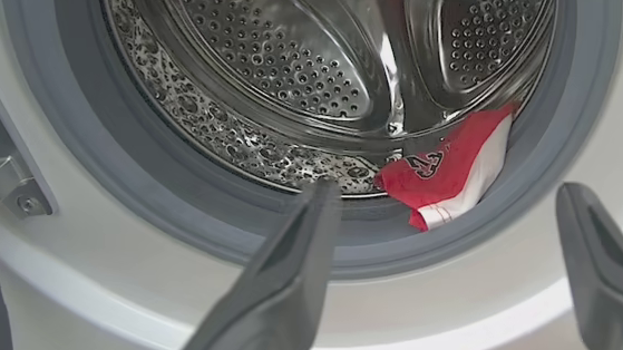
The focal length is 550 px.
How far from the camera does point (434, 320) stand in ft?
1.231

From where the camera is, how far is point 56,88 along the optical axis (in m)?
0.342

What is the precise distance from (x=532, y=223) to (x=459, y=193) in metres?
0.053

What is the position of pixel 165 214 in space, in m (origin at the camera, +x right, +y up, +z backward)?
(-0.086, -0.024, -0.373)

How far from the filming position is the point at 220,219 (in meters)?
0.371

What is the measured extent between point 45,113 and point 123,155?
0.149 ft

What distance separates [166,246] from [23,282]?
86 mm

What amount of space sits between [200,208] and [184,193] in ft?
0.045

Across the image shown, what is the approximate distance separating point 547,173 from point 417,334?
0.506ft

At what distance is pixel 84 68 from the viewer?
0.347 m

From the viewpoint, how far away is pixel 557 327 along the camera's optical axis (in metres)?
0.371

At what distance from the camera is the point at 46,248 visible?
399 mm

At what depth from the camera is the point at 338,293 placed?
15.45 inches

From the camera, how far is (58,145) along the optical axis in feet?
1.184

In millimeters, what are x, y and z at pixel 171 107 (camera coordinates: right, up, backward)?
(-92, 47, -407)

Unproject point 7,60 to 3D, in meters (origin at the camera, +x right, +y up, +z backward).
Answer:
(-0.159, 0.062, -0.336)

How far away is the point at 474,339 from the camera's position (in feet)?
1.262

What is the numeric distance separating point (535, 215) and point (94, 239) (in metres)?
0.280
